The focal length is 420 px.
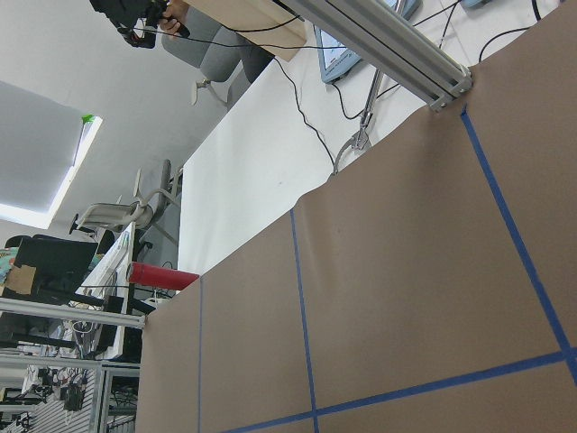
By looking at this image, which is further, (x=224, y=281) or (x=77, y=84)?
(x=77, y=84)

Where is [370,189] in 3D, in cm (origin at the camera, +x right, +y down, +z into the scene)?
(13.8, -4.3, 71.7)

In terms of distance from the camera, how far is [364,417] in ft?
1.985

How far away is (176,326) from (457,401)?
2.861 ft

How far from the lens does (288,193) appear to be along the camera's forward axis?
1.107 m

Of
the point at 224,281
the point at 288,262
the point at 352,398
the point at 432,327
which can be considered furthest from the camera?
the point at 224,281

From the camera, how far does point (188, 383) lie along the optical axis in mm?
1047

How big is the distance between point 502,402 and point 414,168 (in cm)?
34.2

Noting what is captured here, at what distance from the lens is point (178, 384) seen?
3.559 ft

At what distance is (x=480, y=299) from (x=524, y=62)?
12.42 inches

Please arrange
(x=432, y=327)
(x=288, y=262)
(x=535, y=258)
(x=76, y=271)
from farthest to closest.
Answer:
(x=76, y=271) > (x=288, y=262) > (x=432, y=327) > (x=535, y=258)

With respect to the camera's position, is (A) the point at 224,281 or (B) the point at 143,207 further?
(B) the point at 143,207

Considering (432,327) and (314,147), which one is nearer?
(432,327)

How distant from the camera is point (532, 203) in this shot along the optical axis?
19.50 inches

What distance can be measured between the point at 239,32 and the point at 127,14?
0.987 ft

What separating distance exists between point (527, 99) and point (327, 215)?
14.84 inches

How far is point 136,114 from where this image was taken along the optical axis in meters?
3.140

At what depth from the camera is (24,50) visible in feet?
8.502

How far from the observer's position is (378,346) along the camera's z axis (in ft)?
2.029

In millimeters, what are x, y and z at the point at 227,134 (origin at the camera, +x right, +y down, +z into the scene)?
(-225, -292, 1517)

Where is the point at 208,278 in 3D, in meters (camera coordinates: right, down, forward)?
(-0.216, 0.169, 1.116)

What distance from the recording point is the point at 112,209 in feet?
9.155

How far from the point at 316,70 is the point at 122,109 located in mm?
2377
